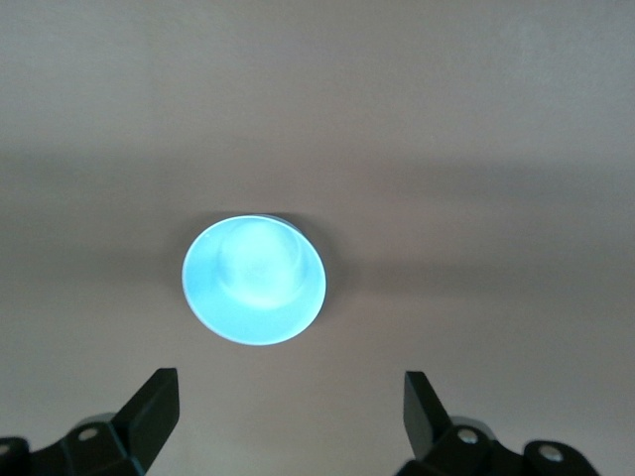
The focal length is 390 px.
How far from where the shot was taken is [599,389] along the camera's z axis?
40.9cm

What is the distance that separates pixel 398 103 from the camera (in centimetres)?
31.3

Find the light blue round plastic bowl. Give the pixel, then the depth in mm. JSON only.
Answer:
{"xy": [254, 279], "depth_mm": 368}

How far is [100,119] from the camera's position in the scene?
1.046ft

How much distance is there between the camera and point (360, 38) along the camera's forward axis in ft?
0.97

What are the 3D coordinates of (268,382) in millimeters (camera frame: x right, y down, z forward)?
(-55, 153, 410)

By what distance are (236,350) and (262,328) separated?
0.200 feet

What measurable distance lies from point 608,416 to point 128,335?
0.53m

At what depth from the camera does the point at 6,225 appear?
1.153 ft

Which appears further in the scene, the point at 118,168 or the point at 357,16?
the point at 118,168

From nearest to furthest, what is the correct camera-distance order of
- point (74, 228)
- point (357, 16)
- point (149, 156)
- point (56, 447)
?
point (56, 447), point (357, 16), point (149, 156), point (74, 228)

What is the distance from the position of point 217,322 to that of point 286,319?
0.06 m

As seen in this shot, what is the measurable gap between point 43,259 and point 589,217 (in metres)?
0.51

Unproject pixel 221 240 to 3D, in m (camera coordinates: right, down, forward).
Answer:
(-0.090, 0.001, 0.351)

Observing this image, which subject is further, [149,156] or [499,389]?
[499,389]

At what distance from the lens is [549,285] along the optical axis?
36.7cm

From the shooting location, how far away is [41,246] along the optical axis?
35.9cm

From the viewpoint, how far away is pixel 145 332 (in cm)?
39.0
